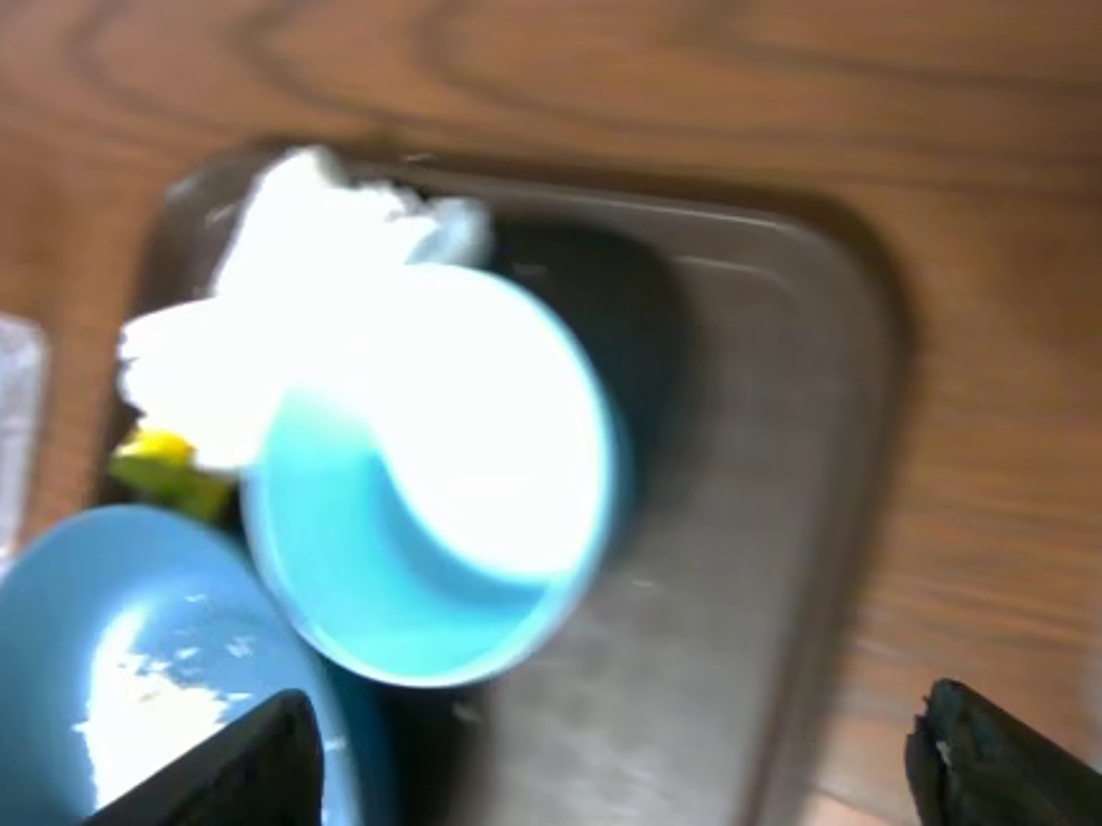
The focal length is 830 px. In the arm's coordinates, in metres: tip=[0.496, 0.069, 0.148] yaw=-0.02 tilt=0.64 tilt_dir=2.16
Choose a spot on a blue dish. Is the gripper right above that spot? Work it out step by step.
Blue dish: at (128, 646)
Where the gripper would land: (815, 622)
Error right in the picture ~ -0.273 m
Error up in the picture ~ -0.025 m
Picture right, in the arm's axes = (cos(yaw), sin(yaw)) = (cos(-0.02), sin(-0.02)) = (1.000, -0.020)
Picture up, in the arm's axes = (-sin(yaw), cos(yaw)) = (0.020, 1.000)
Move = error right * picture right + error up * picture up = -0.273 * (1.000, -0.020) + (-0.025) * (0.020, 1.000) = (-0.274, -0.020) m
Target = tip + move = (0.496, 0.069) + (-0.274, -0.020) = (0.222, 0.049) m
Distance to move = sqrt((-0.274)**2 + (-0.020)**2) = 0.275 m
Lined up (within 0.02 m)? 0.275 >= 0.02, so no
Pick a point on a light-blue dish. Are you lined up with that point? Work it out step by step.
Light-blue dish: at (427, 623)
Where the gripper would land: (815, 622)
Error right in the picture ~ -0.115 m
Error up in the picture ~ -0.005 m
Picture right, in the arm's axes = (cos(yaw), sin(yaw)) = (cos(-0.02), sin(-0.02)) = (1.000, -0.020)
Picture up, in the arm's axes = (-sin(yaw), cos(yaw)) = (0.020, 1.000)
Move = error right * picture right + error up * picture up = -0.115 * (1.000, -0.020) + (-0.005) * (0.020, 1.000) = (-0.115, -0.003) m
Target = tip + move = (0.496, 0.069) + (-0.115, -0.003) = (0.381, 0.066) m
Distance to move = sqrt((-0.115)**2 + (-0.003)**2) = 0.115 m
Lined up (within 0.02 m)? 0.115 >= 0.02, so no
